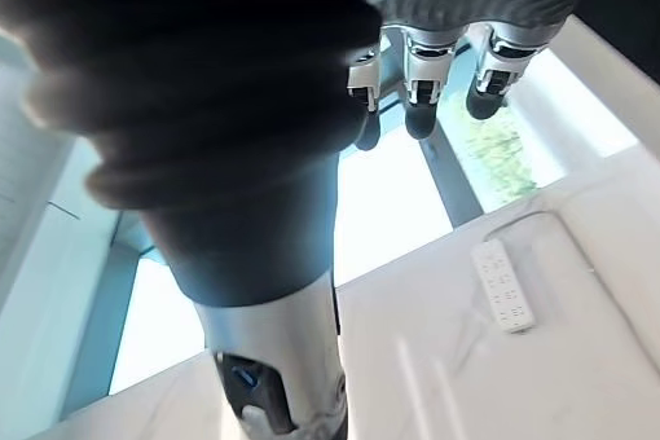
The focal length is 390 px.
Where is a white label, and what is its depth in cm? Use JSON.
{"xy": [510, 308], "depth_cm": 83.1}
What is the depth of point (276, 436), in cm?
7.6
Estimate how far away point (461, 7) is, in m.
0.08
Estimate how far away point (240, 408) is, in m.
0.08
